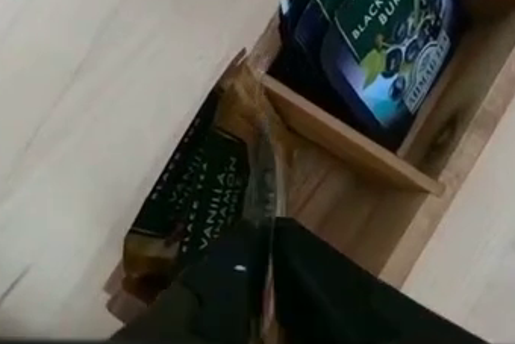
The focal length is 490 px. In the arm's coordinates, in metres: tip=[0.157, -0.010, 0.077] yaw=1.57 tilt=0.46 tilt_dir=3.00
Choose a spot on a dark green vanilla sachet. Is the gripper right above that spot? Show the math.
Dark green vanilla sachet: at (194, 199)
Going straight down, the gripper lands at: (210, 225)
Error right in the image ≈ -0.011 m
Error up in the image ≈ 0.010 m
Image right, in the arm's axes = (cos(yaw), sin(yaw)) = (cos(1.57), sin(1.57)) = (0.001, 1.000)
Image up, in the arm's axes = (-sin(yaw), cos(yaw)) = (-1.000, 0.001)
Move = error right × image right + error up × image up = -0.011 × (0.001, 1.000) + 0.010 × (-1.000, 0.001) = (-0.010, -0.011) m
Goal = tip + move = (0.157, -0.010) + (-0.010, -0.011) = (0.147, -0.021) m
Length of the move = √((-0.010)² + (-0.011)²) = 0.015 m
Lined up (within 0.02 m)? 0.015 < 0.02, so yes
